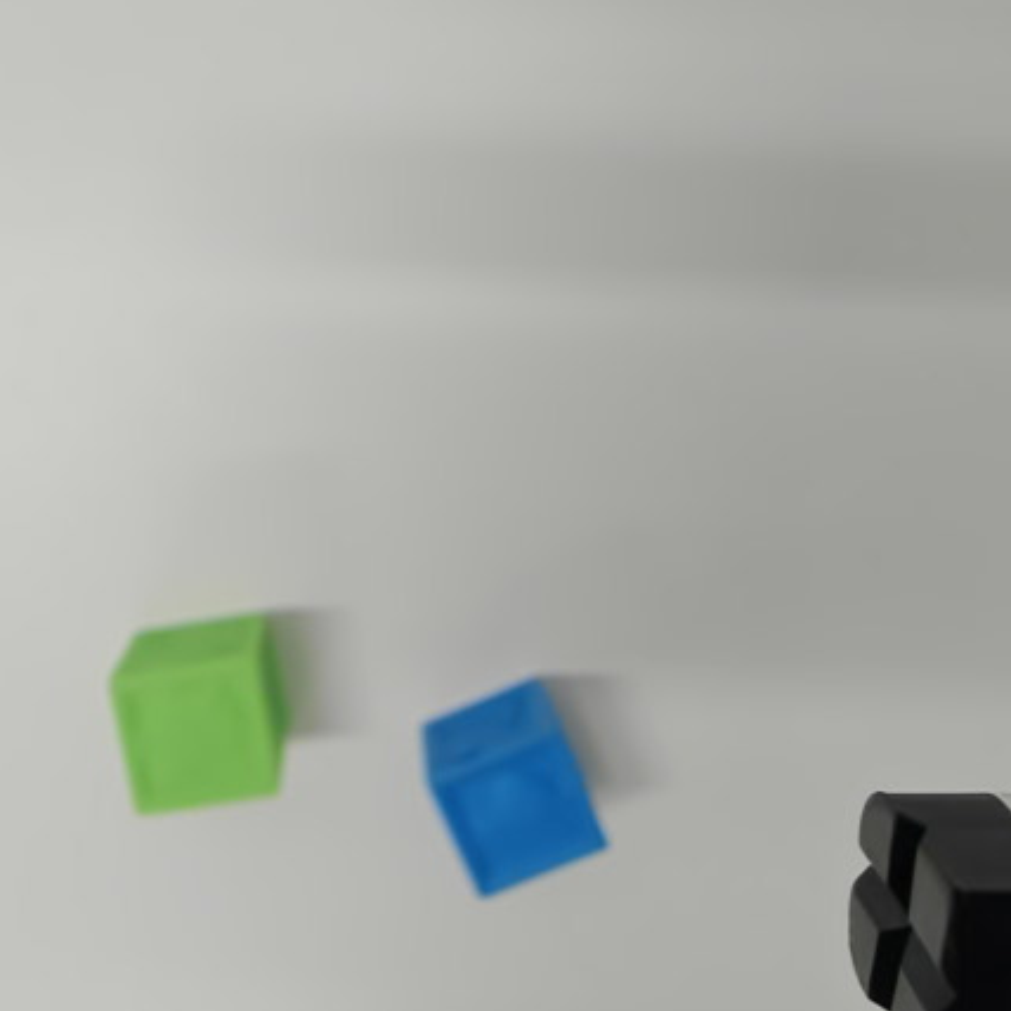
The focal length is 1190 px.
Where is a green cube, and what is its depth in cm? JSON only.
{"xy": [204, 709], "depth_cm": 43.3}
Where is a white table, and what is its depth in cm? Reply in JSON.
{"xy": [390, 237], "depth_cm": 45.0}
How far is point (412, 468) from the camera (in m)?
0.470
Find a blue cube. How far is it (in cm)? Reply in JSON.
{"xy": [511, 783], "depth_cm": 44.9}
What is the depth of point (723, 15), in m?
0.436
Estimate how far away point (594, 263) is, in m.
0.454
